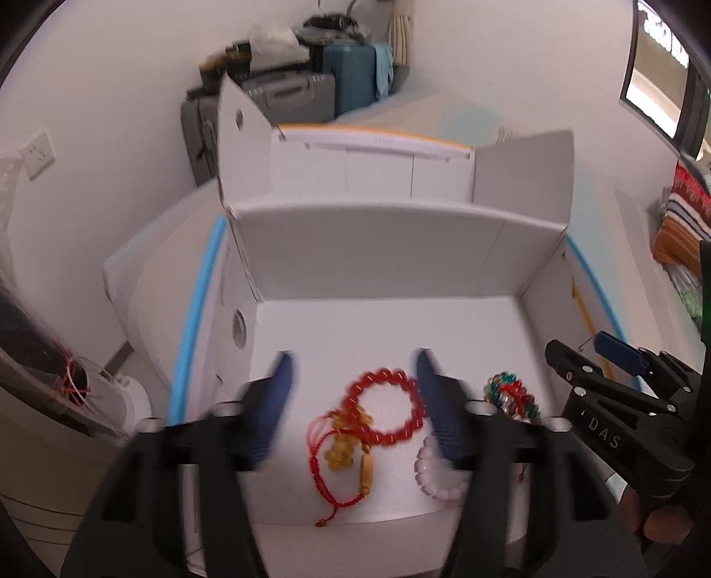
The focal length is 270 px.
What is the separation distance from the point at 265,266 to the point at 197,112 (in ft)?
1.954

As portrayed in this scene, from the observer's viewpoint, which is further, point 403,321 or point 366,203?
point 403,321

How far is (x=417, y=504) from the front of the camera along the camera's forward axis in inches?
6.77

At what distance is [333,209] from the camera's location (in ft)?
0.650

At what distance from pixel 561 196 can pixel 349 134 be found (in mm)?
312

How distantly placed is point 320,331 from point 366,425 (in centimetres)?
10.2

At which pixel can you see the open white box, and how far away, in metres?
[400, 262], 0.250 metres

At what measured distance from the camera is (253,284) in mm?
253

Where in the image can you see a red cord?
(317, 472)

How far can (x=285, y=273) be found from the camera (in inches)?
9.76

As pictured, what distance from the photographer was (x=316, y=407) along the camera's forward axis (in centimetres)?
22.1

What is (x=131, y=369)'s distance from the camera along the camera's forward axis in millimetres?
704

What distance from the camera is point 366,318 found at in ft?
0.912

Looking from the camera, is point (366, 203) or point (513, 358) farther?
point (513, 358)

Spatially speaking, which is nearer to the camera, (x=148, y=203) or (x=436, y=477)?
(x=436, y=477)

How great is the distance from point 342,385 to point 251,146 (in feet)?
0.861

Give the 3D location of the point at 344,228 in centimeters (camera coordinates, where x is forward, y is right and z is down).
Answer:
(21.4, -0.7, -5.0)

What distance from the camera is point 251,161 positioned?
0.836 feet

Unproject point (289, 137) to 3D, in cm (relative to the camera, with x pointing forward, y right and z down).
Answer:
(36.2, -9.7, -23.7)
